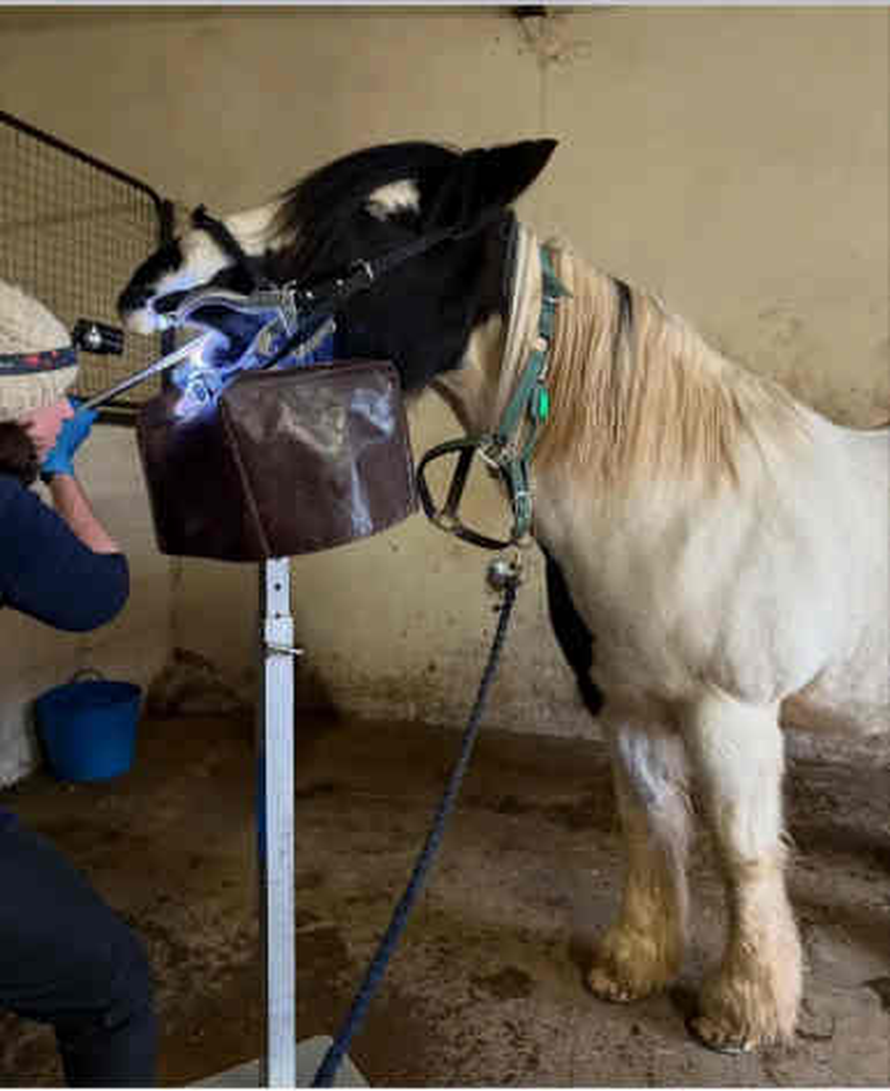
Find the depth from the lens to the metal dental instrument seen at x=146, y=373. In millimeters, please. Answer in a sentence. Seen from the camera, the metal dental instrument seen at x=146, y=373 lies at a depth of 1363 millimeters.
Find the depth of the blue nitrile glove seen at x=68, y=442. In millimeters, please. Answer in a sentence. Seen from the camera, the blue nitrile glove seen at x=68, y=442 lies at a depth of 1601 millimeters.
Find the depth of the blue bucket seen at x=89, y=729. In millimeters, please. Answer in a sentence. Seen from the camera, the blue bucket seen at x=89, y=729 lies at a depth of 3208 millimeters.
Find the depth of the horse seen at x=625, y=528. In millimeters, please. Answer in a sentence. Seen from the camera, the horse seen at x=625, y=528 lies at a depth of 1795 millimeters.
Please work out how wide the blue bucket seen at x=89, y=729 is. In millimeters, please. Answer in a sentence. The blue bucket seen at x=89, y=729 has a width of 393 millimeters.
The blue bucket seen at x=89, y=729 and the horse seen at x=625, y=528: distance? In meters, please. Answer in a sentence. Between the blue bucket seen at x=89, y=729 and the horse seen at x=625, y=528, the distance is 2.233 meters.
